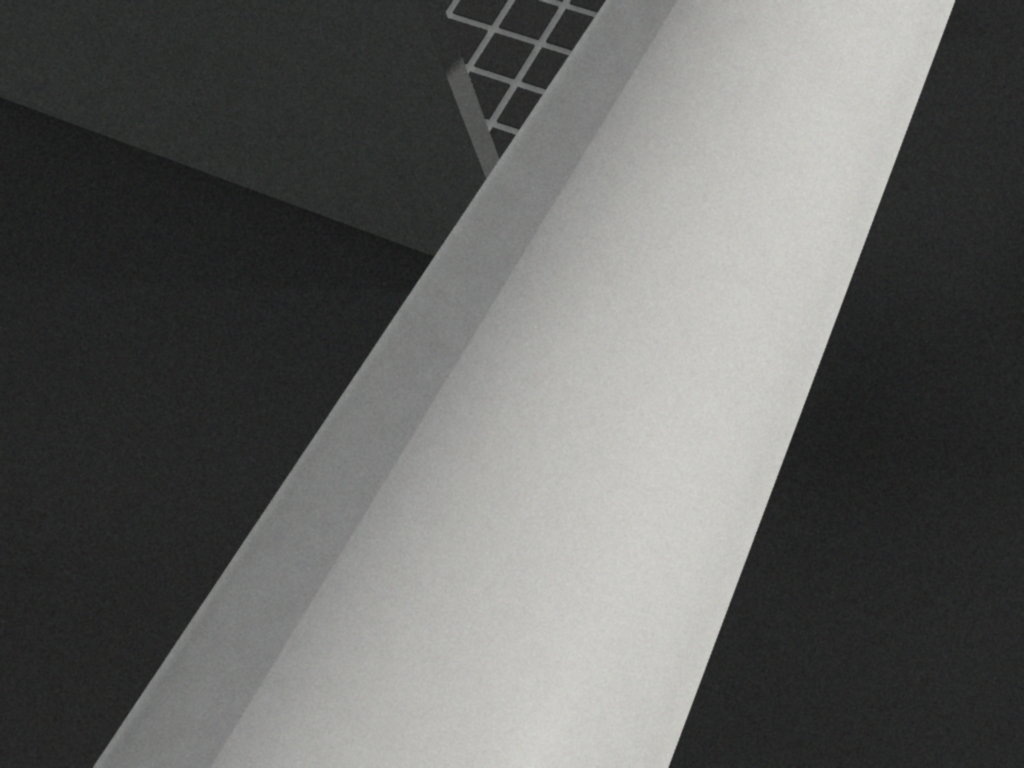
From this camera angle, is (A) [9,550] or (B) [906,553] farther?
(A) [9,550]

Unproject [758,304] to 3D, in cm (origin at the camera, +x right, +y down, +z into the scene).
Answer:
(3.2, -1.0, 21.2)

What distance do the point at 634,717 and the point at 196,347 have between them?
1.300 feet

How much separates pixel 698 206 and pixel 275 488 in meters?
0.323

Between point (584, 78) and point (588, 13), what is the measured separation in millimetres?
349

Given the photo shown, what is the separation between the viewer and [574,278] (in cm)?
20.2

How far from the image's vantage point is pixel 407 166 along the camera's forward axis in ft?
1.606

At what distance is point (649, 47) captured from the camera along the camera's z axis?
240mm

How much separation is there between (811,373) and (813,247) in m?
0.018

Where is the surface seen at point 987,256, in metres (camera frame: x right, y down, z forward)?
(0.153, -0.041, 0.524)

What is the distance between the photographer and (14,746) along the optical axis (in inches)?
19.11

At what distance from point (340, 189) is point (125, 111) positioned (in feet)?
0.287

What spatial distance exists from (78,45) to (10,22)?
2.8cm

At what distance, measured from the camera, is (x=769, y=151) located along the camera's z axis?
22.7cm

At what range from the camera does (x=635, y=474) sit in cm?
18.4

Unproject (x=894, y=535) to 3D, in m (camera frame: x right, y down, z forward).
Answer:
(0.113, 0.045, 0.481)

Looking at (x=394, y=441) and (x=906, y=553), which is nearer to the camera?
(x=394, y=441)

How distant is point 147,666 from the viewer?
492 millimetres

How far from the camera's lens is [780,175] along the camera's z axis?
226mm

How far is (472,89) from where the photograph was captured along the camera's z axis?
0.441 m

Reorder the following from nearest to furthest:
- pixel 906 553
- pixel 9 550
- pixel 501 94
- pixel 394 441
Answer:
pixel 394 441 → pixel 906 553 → pixel 9 550 → pixel 501 94

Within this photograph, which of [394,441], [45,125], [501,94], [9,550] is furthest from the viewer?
[45,125]
